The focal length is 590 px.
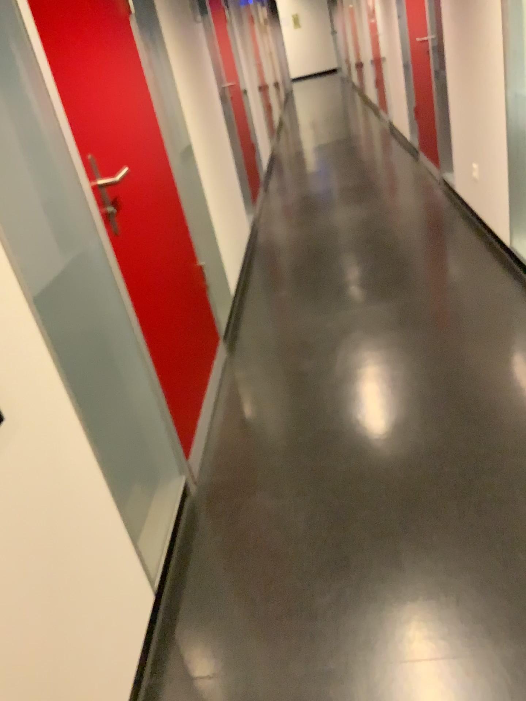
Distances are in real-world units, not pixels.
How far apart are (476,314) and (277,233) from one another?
6.90 feet

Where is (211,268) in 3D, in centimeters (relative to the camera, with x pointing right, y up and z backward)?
(-26, 38, -301)

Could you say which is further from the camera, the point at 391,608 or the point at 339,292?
the point at 339,292

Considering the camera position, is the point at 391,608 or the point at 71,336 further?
the point at 391,608

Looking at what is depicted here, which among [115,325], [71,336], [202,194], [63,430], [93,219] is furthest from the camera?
[202,194]

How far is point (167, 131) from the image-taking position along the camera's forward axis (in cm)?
261

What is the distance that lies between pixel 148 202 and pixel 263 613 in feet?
4.60

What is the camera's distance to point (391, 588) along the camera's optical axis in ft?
5.04

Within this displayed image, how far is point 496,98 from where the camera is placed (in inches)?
110

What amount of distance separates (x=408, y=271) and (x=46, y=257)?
2.47 metres

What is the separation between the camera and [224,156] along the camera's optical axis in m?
4.14

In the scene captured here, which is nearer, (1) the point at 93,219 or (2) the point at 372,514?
(1) the point at 93,219

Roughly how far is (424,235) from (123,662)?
315 centimetres

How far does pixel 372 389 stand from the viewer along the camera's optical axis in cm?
239

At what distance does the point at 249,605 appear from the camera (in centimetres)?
159

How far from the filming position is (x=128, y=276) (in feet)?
6.15

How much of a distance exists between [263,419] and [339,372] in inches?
16.4

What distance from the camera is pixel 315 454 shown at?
2.10 m

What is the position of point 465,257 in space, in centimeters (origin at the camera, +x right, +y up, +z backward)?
(115, 48, -334)

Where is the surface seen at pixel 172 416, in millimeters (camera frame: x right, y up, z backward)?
(-314, -259, -2088)

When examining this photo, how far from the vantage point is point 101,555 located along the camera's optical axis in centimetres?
131

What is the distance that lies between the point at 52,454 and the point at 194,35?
3255mm

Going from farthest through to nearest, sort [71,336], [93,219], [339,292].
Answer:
[339,292] → [93,219] → [71,336]
